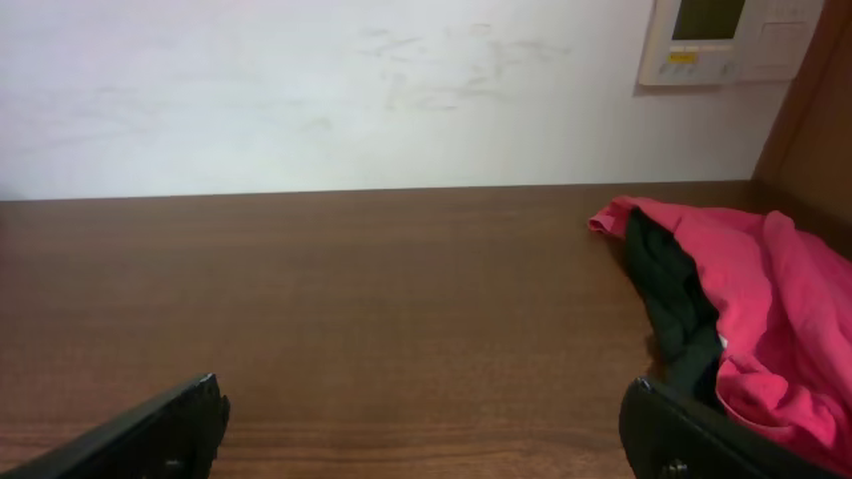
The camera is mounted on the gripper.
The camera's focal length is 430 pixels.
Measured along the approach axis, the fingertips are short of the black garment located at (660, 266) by 27.9cm.
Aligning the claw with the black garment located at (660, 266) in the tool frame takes 21.8cm to the right and 11.7cm down.
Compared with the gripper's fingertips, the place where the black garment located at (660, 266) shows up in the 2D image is higher.
